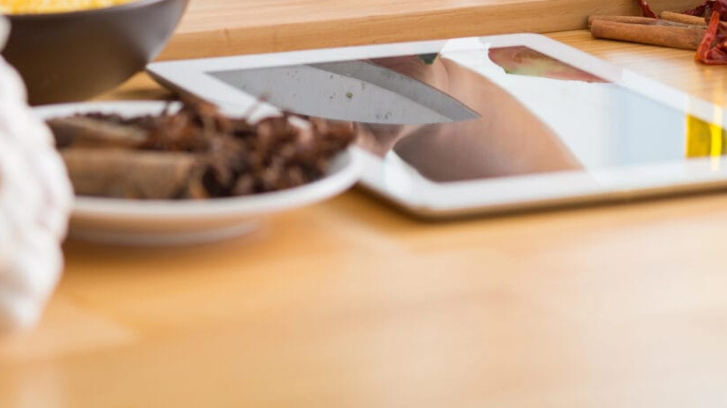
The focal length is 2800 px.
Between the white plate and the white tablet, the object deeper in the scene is the white tablet.
